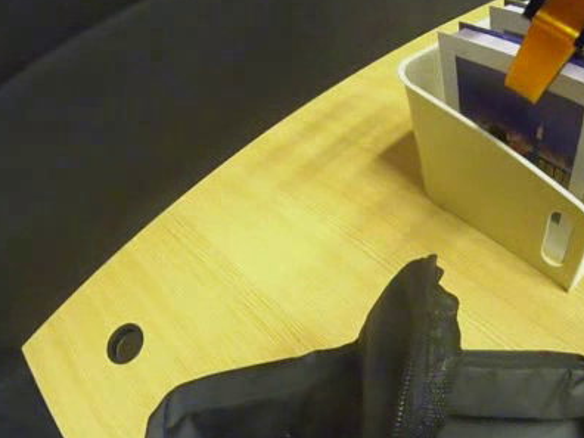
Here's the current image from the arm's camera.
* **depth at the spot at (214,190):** 64.4 cm
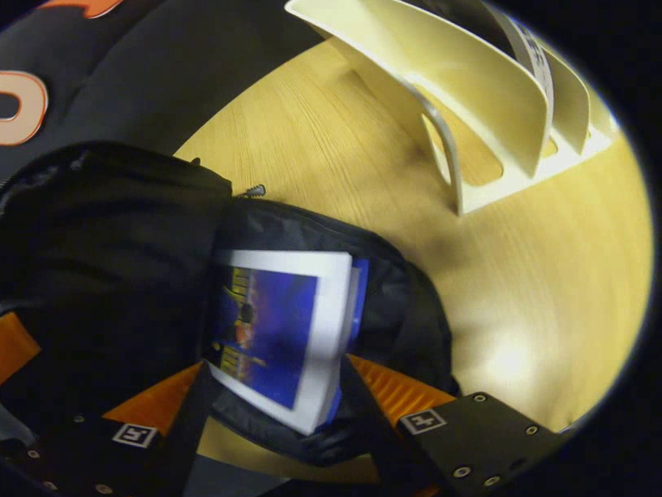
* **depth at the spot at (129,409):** 6.1 cm
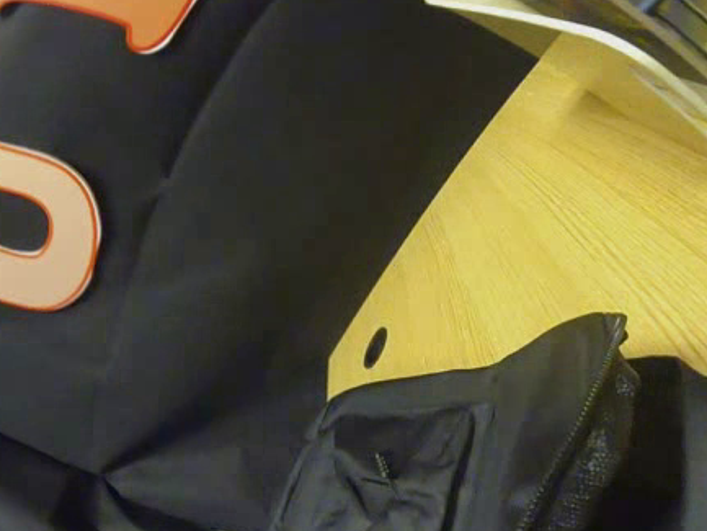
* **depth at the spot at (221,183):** 62.1 cm
